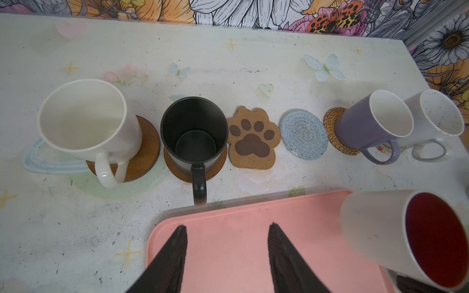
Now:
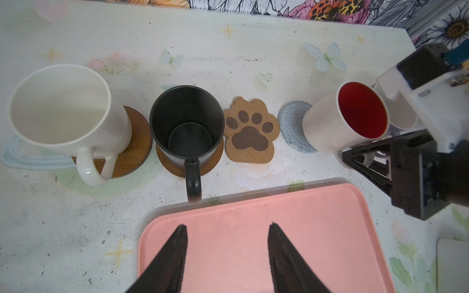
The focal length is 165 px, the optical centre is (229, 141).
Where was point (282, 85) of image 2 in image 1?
[283, 94]
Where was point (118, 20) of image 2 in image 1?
[130, 37]
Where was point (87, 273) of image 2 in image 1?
[98, 273]
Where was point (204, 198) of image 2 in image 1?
[208, 202]
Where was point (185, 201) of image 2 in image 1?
[191, 204]
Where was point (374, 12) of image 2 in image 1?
[370, 24]
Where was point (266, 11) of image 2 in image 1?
[267, 25]
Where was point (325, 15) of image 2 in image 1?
[323, 28]
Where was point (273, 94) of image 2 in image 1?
[274, 103]
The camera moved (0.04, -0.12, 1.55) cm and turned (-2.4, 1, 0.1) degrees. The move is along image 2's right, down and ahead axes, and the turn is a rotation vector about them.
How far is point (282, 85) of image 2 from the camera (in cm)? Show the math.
Match in image 1: (283, 94)
Lens distortion: small
Without the rotation = (283, 94) rotated by (2.4, -1, -0.1) degrees = (280, 87)
Disparity in x = 280 − 282 = -2 px, too small to triangulate
Depth ≈ 35.5 cm
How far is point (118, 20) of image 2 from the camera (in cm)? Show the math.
Match in image 1: (130, 37)
Lens distortion: small, but non-square pixels can throw off triangulation
Depth ≈ 32.4 cm
